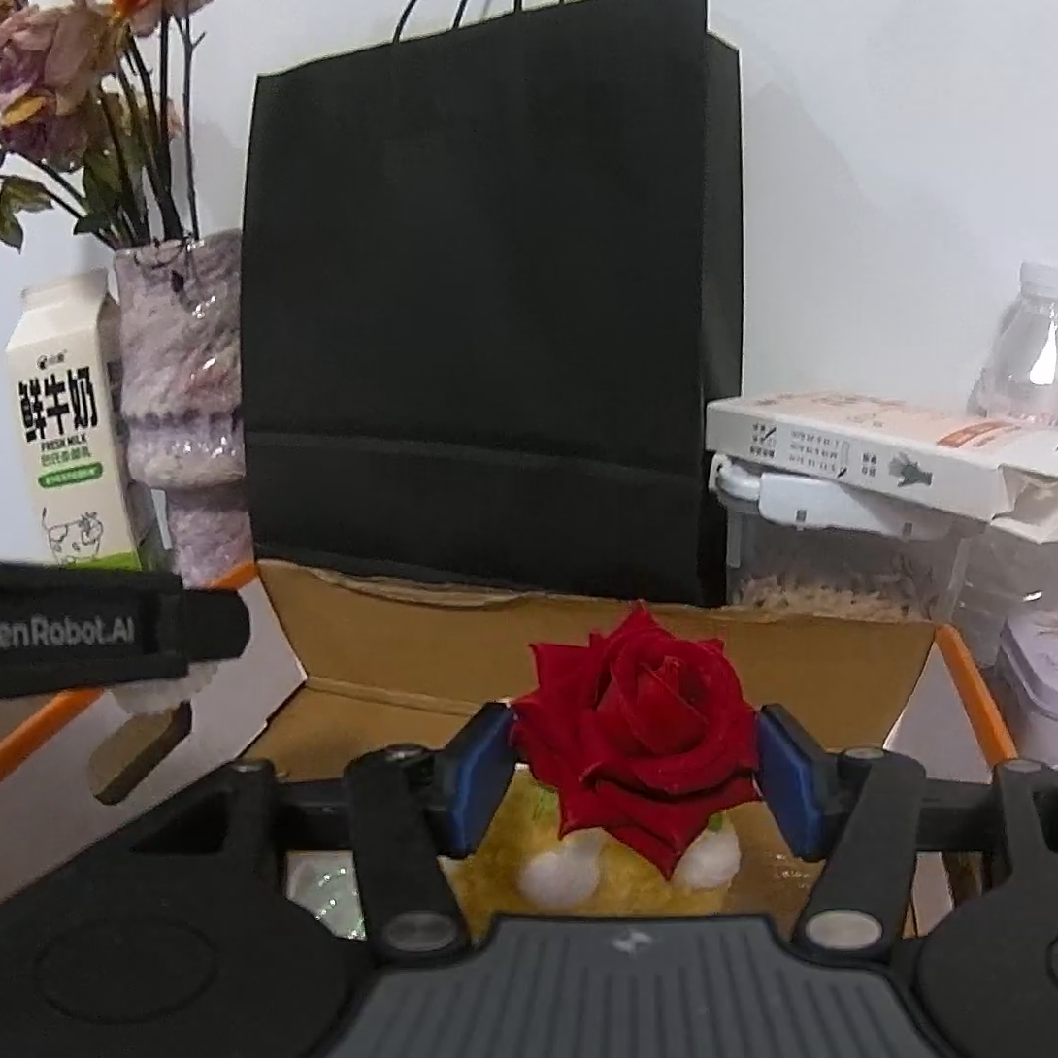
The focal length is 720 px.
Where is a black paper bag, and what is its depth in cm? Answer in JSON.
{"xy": [495, 222], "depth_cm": 27.2}
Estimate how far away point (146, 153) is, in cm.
30.7
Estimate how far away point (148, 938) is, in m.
0.045
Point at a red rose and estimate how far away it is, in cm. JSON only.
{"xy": [641, 727], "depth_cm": 12.5}
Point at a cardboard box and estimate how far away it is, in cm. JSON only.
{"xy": [997, 473], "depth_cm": 22.2}
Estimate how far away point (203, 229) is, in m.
0.432
